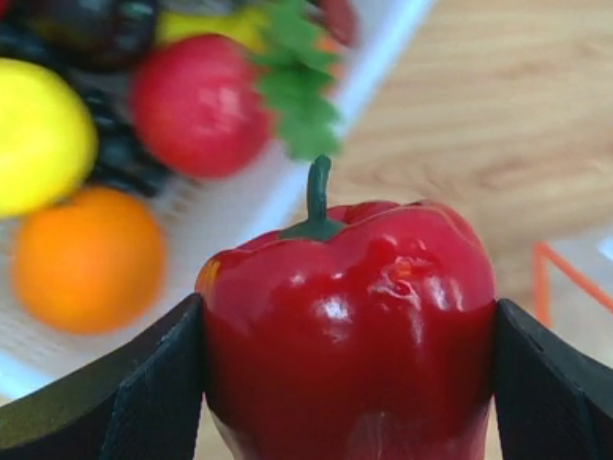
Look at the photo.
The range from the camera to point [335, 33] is 13.5 inches.
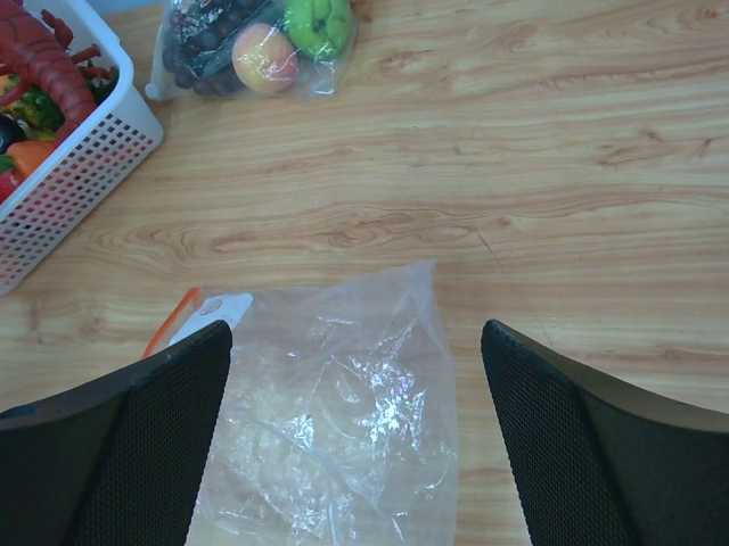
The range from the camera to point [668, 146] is 14.2 inches.
